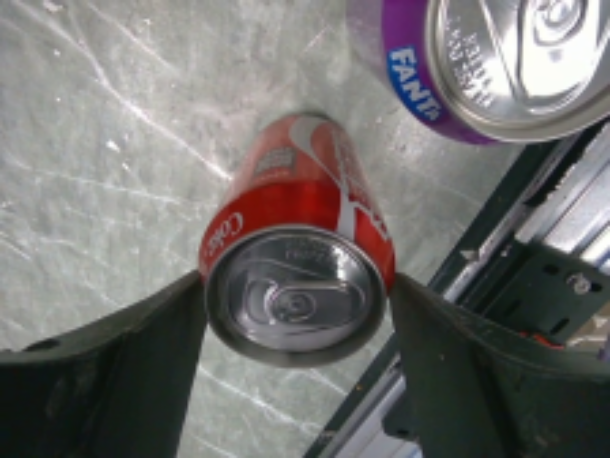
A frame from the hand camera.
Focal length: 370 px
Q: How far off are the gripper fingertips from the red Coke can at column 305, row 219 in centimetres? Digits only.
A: 5.3
